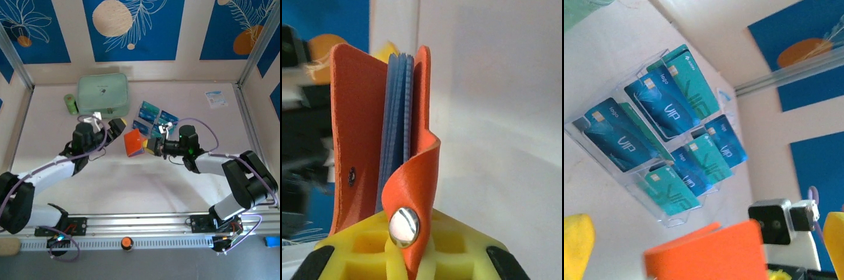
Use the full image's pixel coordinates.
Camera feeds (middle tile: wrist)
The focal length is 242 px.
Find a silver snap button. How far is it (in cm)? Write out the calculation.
Position in the image: (404, 226)
Edge pixels: (404, 207), (404, 248)
Size in the image = 248 - 207 = 41 px
Physical size ~ 1.0 cm
Depth = focal length * physical size / size in the image = 242 * 1.0 / 41 = 5.9 cm
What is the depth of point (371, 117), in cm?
12.2
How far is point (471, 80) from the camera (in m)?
0.348
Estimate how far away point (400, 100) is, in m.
0.097
